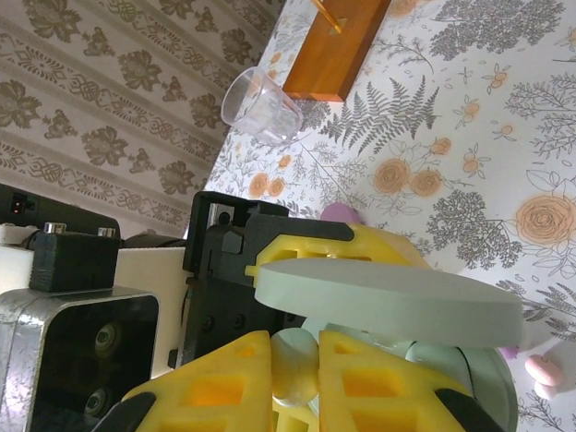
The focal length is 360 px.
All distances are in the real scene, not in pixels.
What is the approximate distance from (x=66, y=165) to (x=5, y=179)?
81 mm

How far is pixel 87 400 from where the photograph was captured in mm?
94

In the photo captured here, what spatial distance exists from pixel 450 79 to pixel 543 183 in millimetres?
149

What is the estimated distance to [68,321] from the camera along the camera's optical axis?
3.43 inches

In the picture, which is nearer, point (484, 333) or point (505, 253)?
point (484, 333)

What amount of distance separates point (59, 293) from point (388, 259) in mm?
93

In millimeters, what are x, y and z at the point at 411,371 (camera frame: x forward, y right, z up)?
(69, 24, -30)

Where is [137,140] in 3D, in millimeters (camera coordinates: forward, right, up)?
(629, -264, 132)

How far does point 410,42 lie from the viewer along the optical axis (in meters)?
0.42

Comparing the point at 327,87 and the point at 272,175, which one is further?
the point at 272,175

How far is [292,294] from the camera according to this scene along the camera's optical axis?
0.257 feet

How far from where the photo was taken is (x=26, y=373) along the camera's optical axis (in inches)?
3.18

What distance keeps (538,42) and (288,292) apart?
0.38 meters

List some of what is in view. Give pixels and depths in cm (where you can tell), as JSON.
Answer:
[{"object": "wooden block", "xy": [338, 39], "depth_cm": 49.0}, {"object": "clear cup", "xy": [259, 106]}, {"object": "pink bud", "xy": [543, 369], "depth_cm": 23.7}]

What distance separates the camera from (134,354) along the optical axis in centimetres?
10.9

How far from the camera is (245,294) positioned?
0.15 meters

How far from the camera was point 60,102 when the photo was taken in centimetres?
54.5

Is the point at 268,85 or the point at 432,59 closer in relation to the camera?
the point at 432,59
